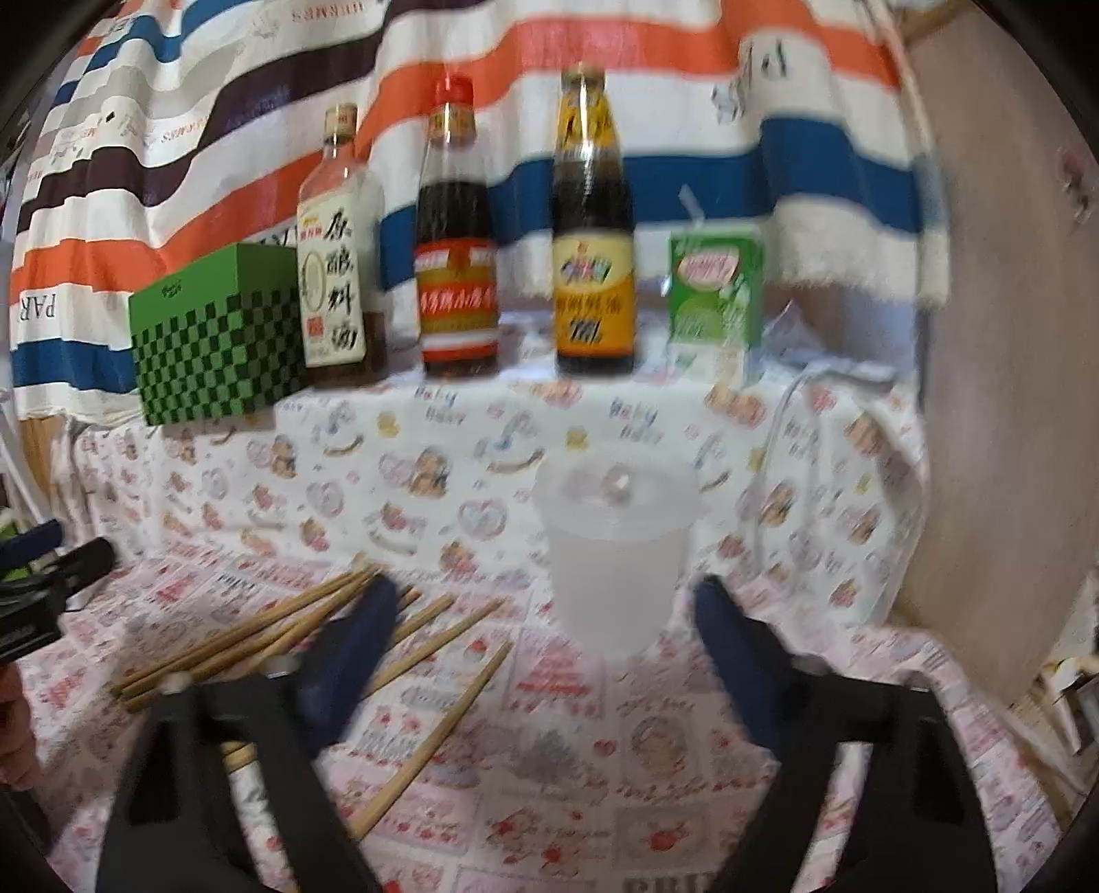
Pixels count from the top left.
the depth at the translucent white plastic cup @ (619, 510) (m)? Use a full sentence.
In camera coordinates, the translucent white plastic cup @ (619, 510) has a depth of 0.200 m.
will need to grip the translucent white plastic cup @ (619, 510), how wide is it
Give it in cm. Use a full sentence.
From the image, the width of the translucent white plastic cup @ (619, 510) is estimated at 7.7 cm.
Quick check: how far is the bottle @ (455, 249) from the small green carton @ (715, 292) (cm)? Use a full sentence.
Going straight from the bottle @ (455, 249) to the small green carton @ (715, 292) covers 18.5 cm.
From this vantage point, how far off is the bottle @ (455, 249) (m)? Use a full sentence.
Relative to the camera, the bottle @ (455, 249) sits at a depth of 0.265 m.
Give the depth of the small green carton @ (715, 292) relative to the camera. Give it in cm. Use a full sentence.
Along the camera's viewing axis, the small green carton @ (715, 292) is 26.1 cm out.
